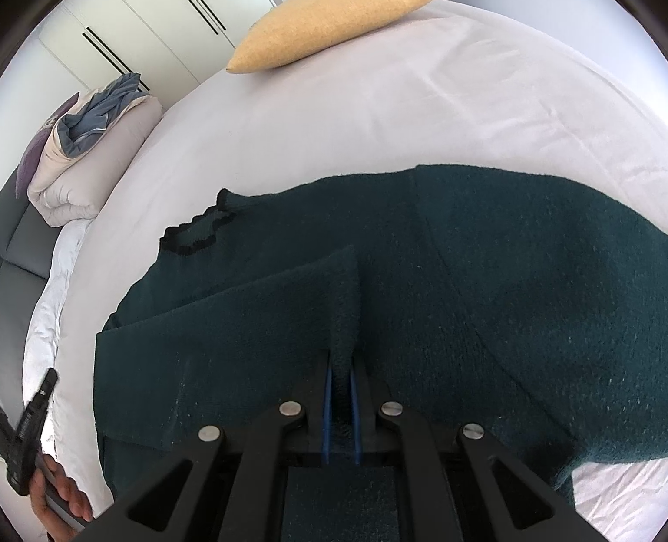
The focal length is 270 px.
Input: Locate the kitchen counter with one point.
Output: No kitchen counter in view, so I can't say.
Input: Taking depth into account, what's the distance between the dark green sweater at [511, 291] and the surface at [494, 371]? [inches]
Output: About 1.5 inches.
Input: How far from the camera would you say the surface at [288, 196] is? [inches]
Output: About 7.7 inches.
